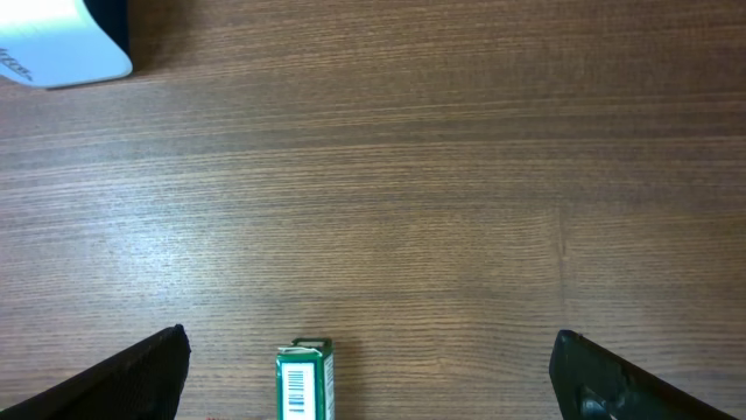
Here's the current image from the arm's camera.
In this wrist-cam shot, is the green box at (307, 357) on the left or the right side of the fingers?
left
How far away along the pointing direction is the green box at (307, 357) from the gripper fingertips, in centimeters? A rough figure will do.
8 centimeters
